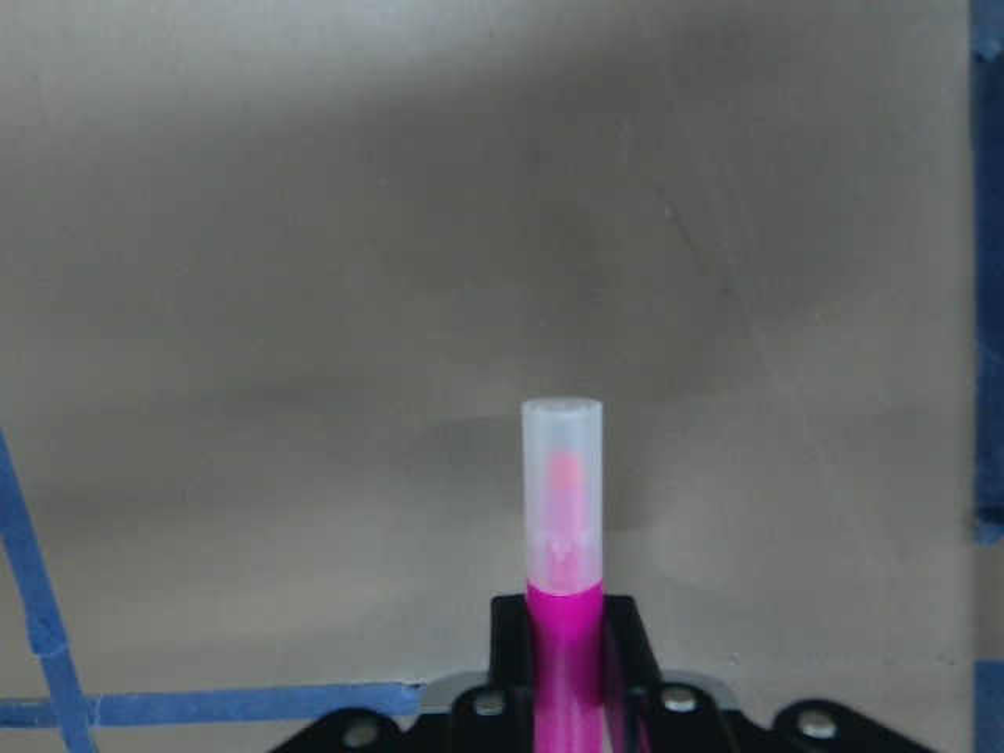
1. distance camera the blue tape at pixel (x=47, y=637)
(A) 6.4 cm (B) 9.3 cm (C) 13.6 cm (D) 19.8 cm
D
